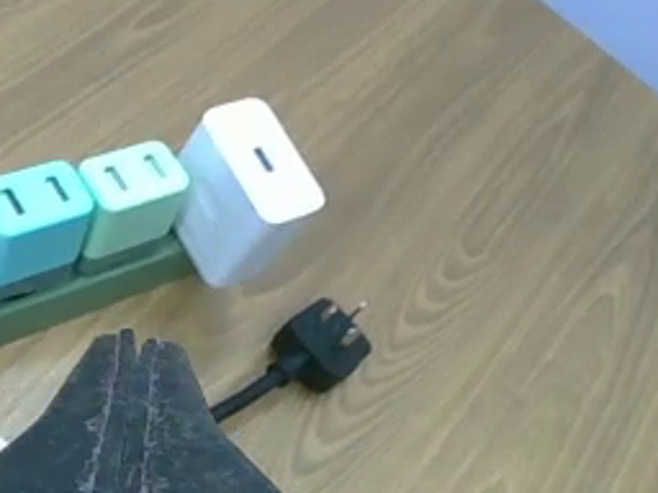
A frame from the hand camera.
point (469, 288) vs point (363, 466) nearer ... Point (363, 466).
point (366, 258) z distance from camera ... 510 mm.
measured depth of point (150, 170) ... 378 mm.
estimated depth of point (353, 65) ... 591 mm.
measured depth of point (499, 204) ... 577 mm.
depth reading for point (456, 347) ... 502 mm.
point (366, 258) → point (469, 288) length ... 58 mm.
